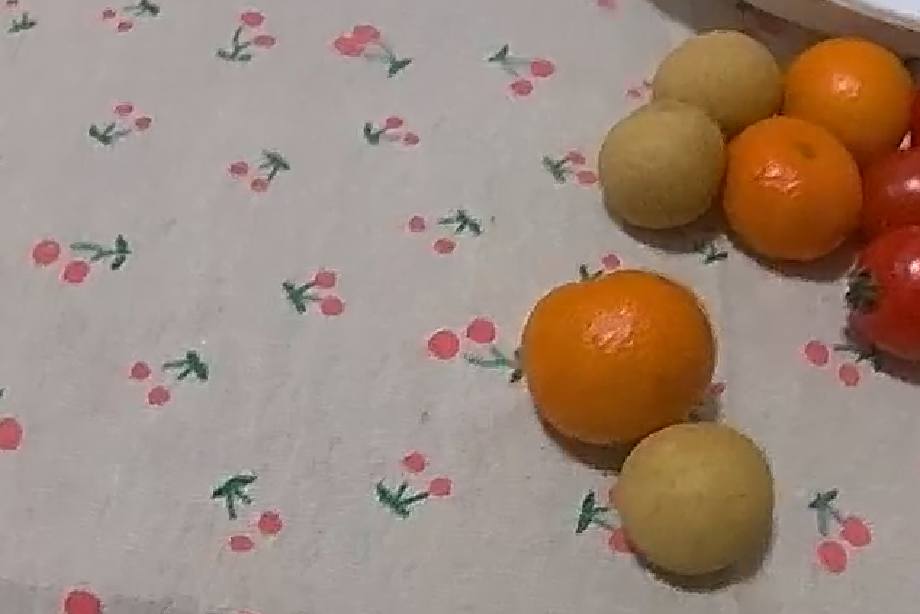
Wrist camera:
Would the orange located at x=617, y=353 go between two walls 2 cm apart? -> No
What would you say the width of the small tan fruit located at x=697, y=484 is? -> About 2.7 cm
